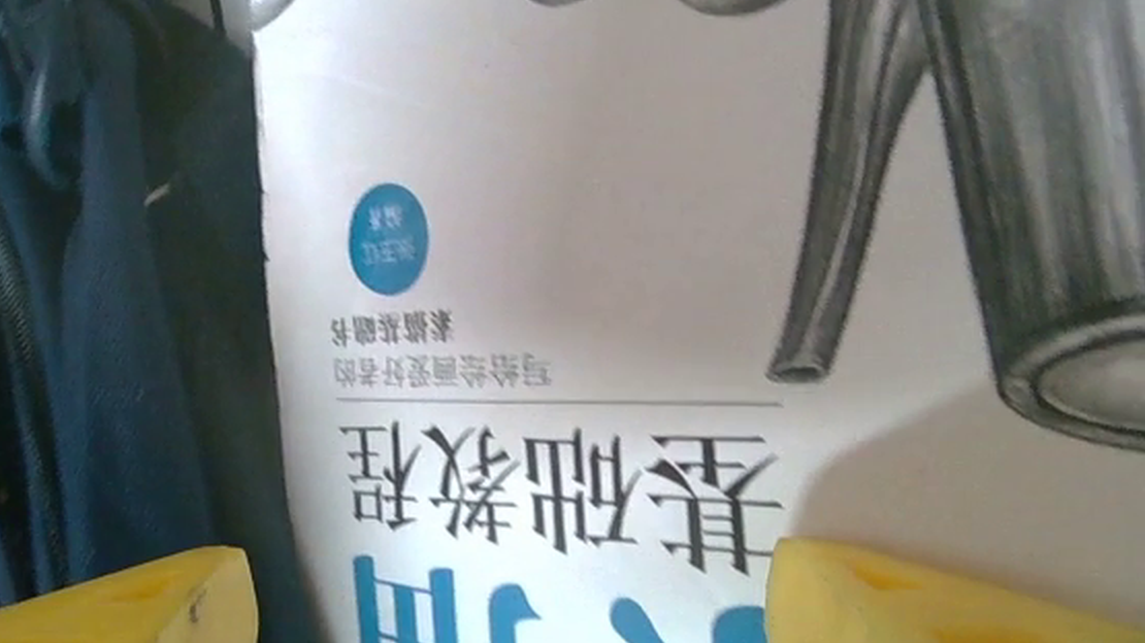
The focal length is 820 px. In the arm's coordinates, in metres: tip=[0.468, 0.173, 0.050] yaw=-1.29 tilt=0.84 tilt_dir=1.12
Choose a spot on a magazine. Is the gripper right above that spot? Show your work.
Magazine: at (706, 116)
Going straight down, the gripper lands at: (608, 546)
Error right in the image ≈ 0.016 m
Error up in the image ≈ 0.055 m
Image right, in the arm's axes = (cos(yaw), sin(yaw)) = (cos(-1.29), sin(-1.29)) = (0.277, -0.961)
Image up, in the arm's axes = (-sin(yaw), cos(yaw)) = (0.961, 0.277)
Move = error right × image right + error up × image up = 0.016 × (0.277, -0.961) + 0.055 × (0.961, 0.277) = (0.057, 0.000) m
Target = tip + move = (0.468, 0.173) + (0.057, 0.000) = (0.525, 0.173) m
Length of the move = √(0.057² + 0.000²) = 0.057 m
Lined up (within 0.02 m)? 0.057 ≥ 0.02, so no
